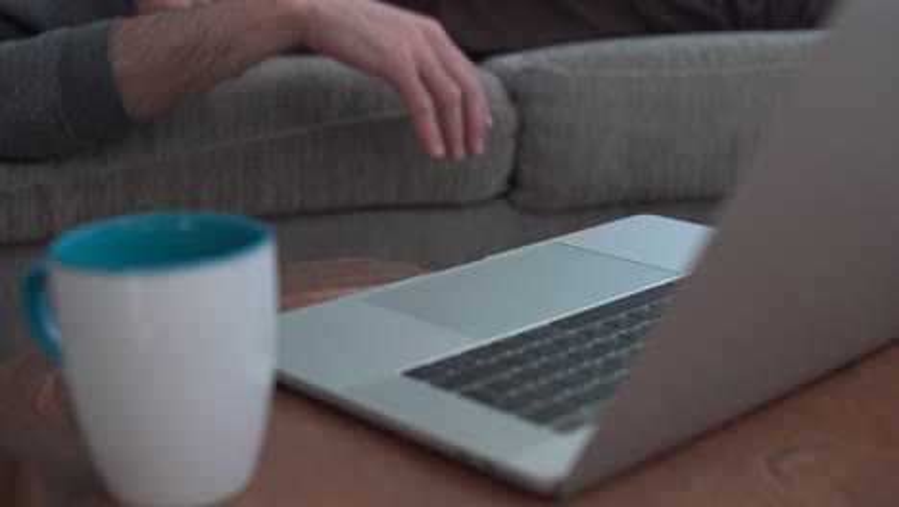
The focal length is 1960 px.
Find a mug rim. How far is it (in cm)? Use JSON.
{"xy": [160, 223], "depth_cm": 75.8}
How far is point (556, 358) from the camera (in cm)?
86.1
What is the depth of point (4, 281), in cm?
147.8
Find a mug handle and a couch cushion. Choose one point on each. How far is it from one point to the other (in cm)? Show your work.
Mug handle: at (41, 313), depth ~ 76.1 cm
Couch cushion: at (644, 114), depth ~ 166.8 cm
Gap across the image ~ 35.4 cm
Depth gap = 166.8 - 76.1 = 90.7 cm
Total distance = sqrt(gap across the image**2 + depth gap**2) = sqrt(35.4**2 + 90.7**2) = 97.4 cm
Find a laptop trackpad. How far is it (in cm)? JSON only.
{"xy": [519, 290], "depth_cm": 96.0}
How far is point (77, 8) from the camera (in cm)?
161.8
